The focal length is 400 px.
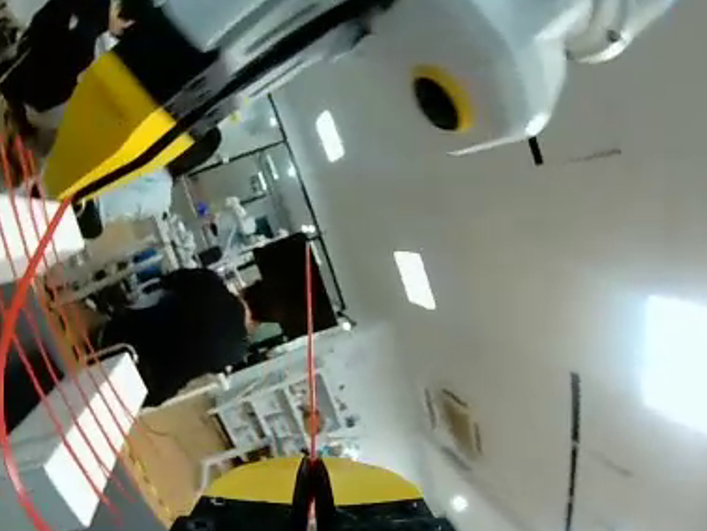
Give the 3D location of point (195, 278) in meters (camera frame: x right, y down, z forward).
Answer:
(-0.621, 0.048, 1.478)

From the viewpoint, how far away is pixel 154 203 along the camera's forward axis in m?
1.30

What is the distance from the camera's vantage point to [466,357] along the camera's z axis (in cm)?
351.9

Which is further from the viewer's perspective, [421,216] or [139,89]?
[421,216]

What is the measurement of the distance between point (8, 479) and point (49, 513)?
42mm

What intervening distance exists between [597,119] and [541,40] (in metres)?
1.80

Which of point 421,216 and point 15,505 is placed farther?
point 421,216

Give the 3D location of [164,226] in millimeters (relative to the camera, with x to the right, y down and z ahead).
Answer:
(-929, -204, 1789)

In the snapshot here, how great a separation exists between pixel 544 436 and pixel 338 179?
3979mm

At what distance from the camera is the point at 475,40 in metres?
0.09

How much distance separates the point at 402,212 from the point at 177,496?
317.3 cm

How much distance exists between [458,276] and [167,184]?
2513mm

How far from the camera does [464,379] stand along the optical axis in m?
3.71

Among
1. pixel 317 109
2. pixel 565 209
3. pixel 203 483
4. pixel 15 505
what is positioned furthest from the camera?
pixel 317 109

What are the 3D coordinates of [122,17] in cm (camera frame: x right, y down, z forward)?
(-89.4, -102.8, 116.7)

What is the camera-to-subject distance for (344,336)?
5221 mm

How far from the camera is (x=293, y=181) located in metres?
6.20

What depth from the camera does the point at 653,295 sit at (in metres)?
1.43

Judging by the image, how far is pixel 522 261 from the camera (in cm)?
236.1

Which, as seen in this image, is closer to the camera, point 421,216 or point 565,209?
point 565,209

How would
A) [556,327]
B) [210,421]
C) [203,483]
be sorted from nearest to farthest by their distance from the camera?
[556,327]
[203,483]
[210,421]

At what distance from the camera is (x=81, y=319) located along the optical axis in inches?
77.43

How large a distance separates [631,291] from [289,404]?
4.10m
